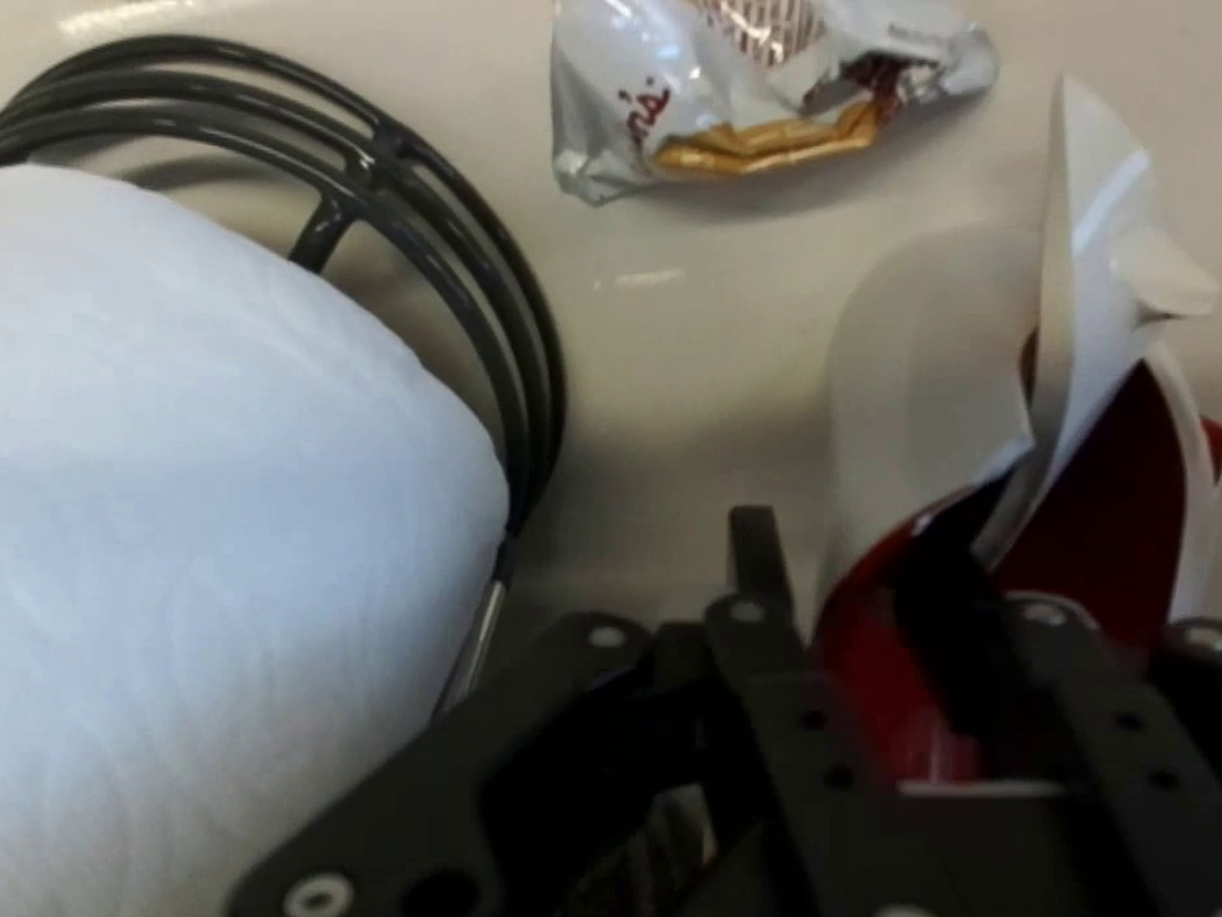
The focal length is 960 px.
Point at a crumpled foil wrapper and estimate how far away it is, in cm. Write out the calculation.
Pixel: (760, 98)
Endpoints: (551, 102), (936, 102)
Size in the image = 936 - 551 = 385 px
Actual size ≈ 7.9 cm
Distance from the camera = focal length * actual size / size in the image = 960 * 7.9 / 385 = 19.7 cm
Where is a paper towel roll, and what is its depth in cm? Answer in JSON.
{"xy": [123, 547], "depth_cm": 13.1}
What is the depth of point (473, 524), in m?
0.208
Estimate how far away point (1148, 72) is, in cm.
20.4
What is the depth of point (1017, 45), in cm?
20.4
